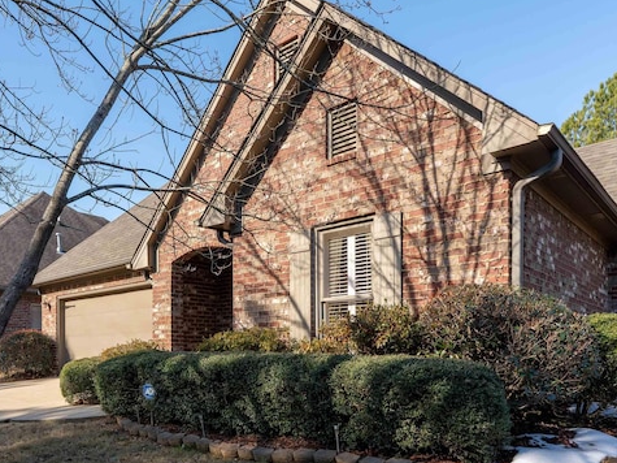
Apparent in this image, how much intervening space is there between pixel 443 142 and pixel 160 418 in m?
5.05

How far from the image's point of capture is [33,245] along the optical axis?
4.15 metres

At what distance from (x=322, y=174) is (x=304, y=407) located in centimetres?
407

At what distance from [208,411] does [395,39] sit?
5.46m

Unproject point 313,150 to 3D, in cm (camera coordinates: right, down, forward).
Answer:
(8, -129, 852)

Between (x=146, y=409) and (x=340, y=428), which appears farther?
(x=146, y=409)

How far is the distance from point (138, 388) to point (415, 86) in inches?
217

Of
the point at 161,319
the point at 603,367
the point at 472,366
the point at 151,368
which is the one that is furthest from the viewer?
the point at 161,319

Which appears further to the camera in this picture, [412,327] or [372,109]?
[372,109]

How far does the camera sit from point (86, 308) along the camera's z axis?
14330 millimetres

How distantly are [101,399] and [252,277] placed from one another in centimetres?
312

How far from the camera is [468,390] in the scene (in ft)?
14.4

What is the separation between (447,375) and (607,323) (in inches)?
118

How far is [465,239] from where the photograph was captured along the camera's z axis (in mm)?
6753

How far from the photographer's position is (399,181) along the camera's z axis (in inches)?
293

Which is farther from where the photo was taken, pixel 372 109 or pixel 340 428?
pixel 372 109

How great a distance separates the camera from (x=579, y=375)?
501cm

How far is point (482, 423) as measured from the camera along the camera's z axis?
4.27 metres

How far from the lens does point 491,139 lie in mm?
6461

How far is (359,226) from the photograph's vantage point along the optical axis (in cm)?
796

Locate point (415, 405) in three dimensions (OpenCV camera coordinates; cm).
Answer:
(90, 148, 457)

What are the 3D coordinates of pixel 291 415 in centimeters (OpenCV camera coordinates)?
(-17, 186, 538)

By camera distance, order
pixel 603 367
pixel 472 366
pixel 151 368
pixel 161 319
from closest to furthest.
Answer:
pixel 472 366 < pixel 603 367 < pixel 151 368 < pixel 161 319
